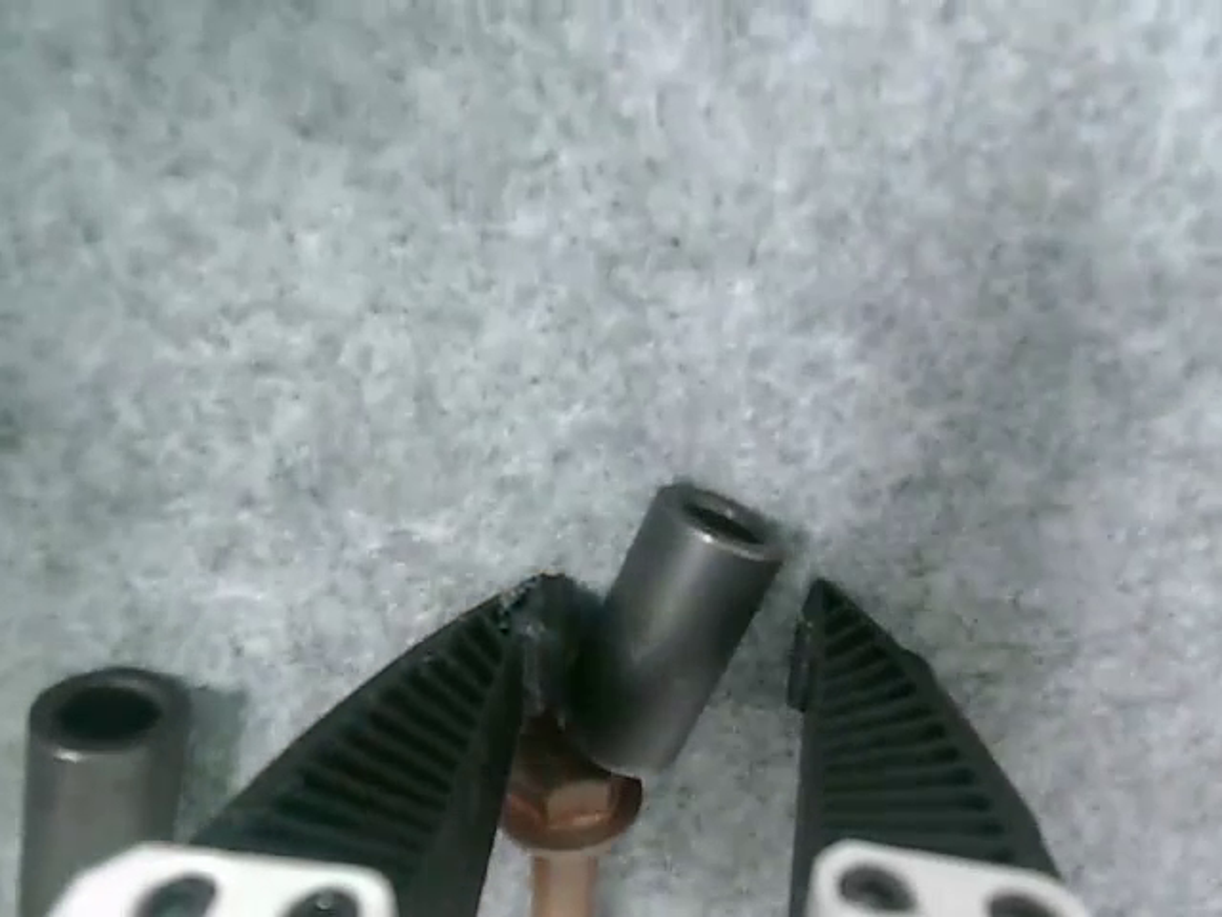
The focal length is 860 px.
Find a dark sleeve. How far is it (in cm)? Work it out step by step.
Location: (673, 640)
Edge pixels: (600, 764), (734, 500)
Apparent size = √((734 - 600)² + (764 - 500)²) = 296 px
Actual size ≈ 3.8 cm
Distance = focal length × actual size / apparent size = 860 × 3.8 / 296 = 11.0 cm
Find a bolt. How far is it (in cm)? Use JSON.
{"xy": [568, 801], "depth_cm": 11.1}
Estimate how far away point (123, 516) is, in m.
0.110
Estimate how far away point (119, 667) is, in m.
0.116
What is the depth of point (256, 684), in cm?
11.9
